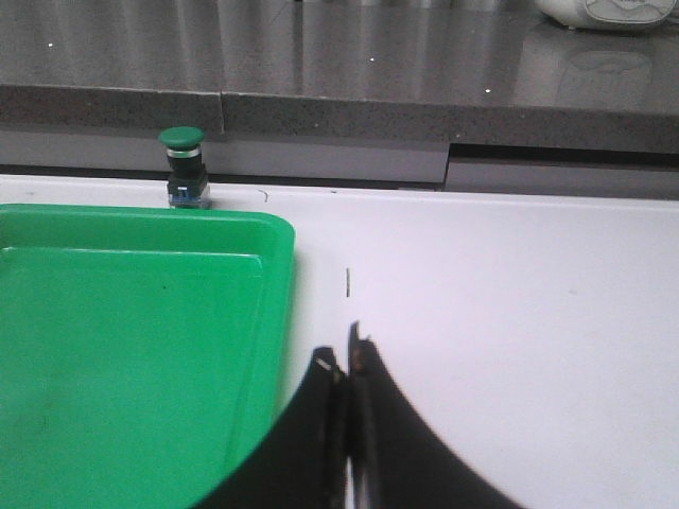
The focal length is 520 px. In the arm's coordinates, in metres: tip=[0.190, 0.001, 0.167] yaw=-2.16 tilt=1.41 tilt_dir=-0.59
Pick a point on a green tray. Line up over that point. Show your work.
Green tray: at (138, 350)
Spot straight below the gripper: below the image
Gap right in the image ≈ -0.129 m
Gap up in the image ≈ 0.169 m
Image right, in the arm's axes = (cos(yaw), sin(yaw)) = (cos(-2.16), sin(-2.16)) = (-0.556, -0.831)
Image up, in the arm's axes = (-sin(yaw), cos(yaw)) = (0.831, -0.556)
Move = gap right × image right + gap up × image up = -0.129 × (-0.556, -0.831) + 0.169 × (0.831, -0.556) = (0.212, 0.013) m
Goal = tip + move = (0.190, 0.001) + (0.212, 0.013) = (0.402, 0.014) m
Distance to move = √(0.212² + 0.013²) = 0.212 m
Lined up to begin with (within 0.02 m)? 0.212 ≥ 0.02, so no
